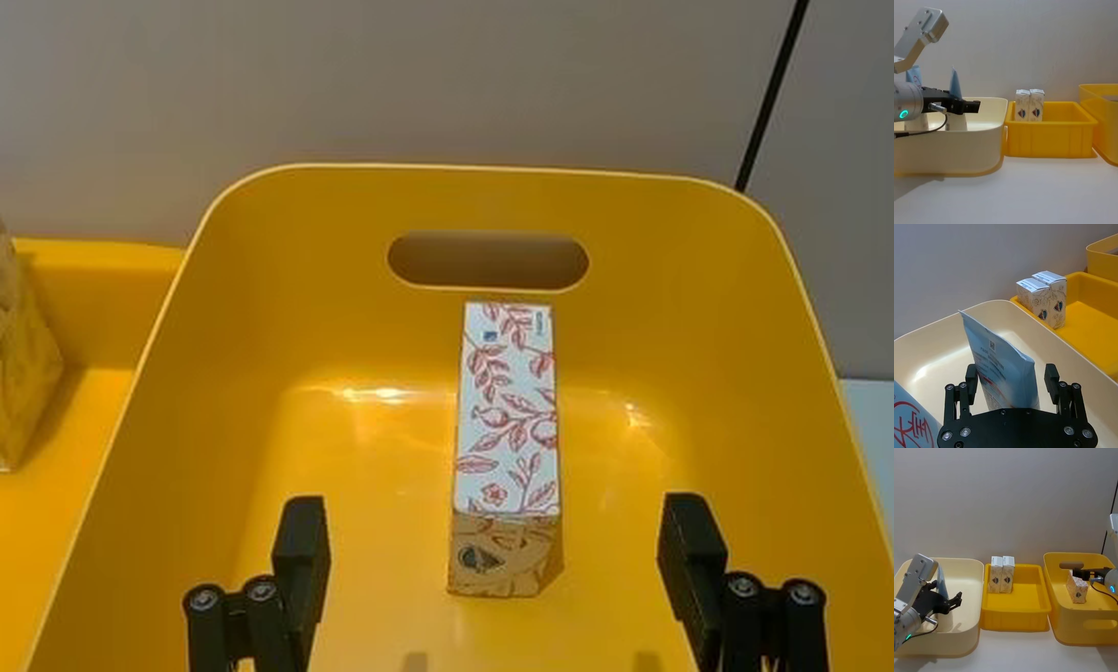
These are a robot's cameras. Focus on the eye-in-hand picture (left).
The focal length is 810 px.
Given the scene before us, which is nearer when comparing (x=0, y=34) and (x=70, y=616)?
(x=70, y=616)

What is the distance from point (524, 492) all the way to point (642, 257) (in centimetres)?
11.2

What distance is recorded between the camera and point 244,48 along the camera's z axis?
11.04 inches

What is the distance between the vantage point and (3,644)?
0.970 feet

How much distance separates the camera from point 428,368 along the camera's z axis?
372 mm

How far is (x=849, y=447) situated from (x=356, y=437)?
0.677 ft

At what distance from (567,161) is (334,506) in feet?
0.55

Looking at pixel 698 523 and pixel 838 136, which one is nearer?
pixel 698 523

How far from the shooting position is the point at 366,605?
0.31 meters

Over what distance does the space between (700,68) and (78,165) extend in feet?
0.79

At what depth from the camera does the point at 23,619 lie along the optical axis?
11.88 inches

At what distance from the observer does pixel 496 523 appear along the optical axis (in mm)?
265

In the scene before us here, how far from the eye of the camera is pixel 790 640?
137 mm

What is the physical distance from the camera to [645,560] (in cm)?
32.2

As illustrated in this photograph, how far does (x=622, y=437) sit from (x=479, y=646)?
0.12 meters

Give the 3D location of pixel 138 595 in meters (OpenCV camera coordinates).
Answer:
(-0.089, 0.075, 0.229)

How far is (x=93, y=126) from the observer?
308 millimetres

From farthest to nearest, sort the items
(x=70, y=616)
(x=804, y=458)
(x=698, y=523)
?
(x=804, y=458), (x=70, y=616), (x=698, y=523)

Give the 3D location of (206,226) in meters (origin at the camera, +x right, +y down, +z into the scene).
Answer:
(-0.084, -0.038, 0.282)

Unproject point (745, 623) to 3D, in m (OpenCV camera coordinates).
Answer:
(0.053, 0.051, 0.140)

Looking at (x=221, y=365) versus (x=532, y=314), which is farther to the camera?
(x=532, y=314)

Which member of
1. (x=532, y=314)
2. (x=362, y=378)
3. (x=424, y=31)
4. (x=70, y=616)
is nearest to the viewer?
(x=70, y=616)

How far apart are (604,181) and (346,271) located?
11.0 cm
